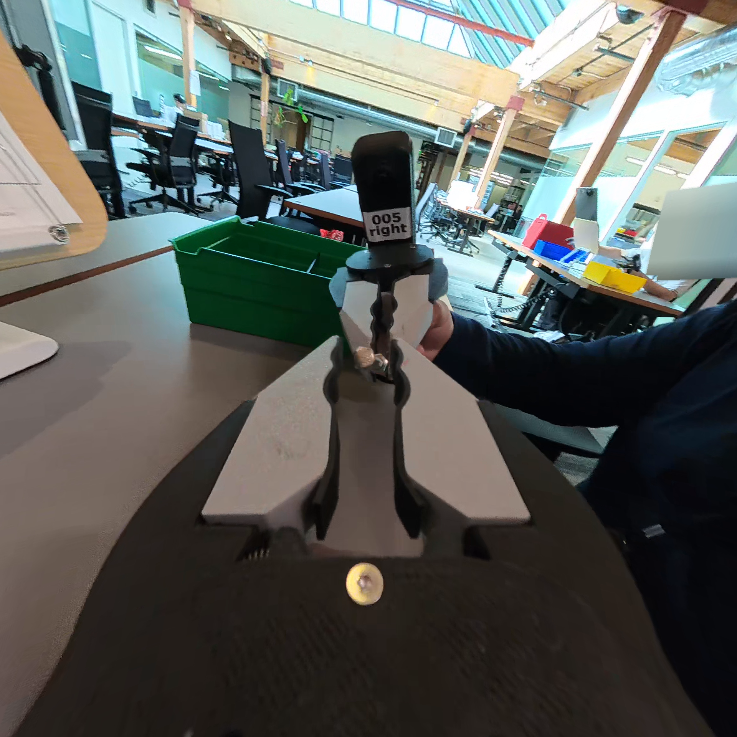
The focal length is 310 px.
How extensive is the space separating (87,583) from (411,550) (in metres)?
0.19

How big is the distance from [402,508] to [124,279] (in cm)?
54.9

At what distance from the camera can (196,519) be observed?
0.206ft

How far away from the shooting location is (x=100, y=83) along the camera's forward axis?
4.96m

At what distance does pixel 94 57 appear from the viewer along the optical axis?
4.84 m

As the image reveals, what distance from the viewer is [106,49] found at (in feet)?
16.14

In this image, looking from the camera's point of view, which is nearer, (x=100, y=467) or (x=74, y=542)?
(x=74, y=542)

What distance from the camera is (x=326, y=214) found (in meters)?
1.76

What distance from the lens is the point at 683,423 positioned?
30.7 cm

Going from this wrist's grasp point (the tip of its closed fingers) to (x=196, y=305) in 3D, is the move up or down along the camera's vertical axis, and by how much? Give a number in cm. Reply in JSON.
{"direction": "up", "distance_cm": 6.3}

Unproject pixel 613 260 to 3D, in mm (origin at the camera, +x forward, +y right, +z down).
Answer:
(2343, 1854, -816)

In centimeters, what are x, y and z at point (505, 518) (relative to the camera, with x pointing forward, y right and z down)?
(6.3, 2.8, 3.1)

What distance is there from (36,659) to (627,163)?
6.88 meters

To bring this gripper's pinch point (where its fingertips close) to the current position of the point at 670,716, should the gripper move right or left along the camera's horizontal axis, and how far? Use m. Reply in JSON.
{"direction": "right", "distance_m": 0.040}

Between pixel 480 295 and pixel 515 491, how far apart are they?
4177mm

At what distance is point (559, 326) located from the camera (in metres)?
2.56

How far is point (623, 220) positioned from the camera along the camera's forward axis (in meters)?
4.64

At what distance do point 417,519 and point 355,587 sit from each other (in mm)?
27

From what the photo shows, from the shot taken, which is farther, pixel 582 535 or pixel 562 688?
pixel 582 535

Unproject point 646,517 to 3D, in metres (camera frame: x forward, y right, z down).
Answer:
(0.299, 0.268, 0.144)

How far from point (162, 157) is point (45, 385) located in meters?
3.98

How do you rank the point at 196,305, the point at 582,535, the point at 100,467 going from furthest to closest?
the point at 196,305
the point at 100,467
the point at 582,535

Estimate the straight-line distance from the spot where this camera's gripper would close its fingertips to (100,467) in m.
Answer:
0.21

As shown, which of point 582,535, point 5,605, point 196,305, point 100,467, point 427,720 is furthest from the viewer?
point 196,305

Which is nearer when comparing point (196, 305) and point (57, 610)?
point (57, 610)

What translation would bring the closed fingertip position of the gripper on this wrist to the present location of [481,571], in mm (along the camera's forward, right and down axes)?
(-101, 19, 49)

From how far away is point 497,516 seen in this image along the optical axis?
6.4cm
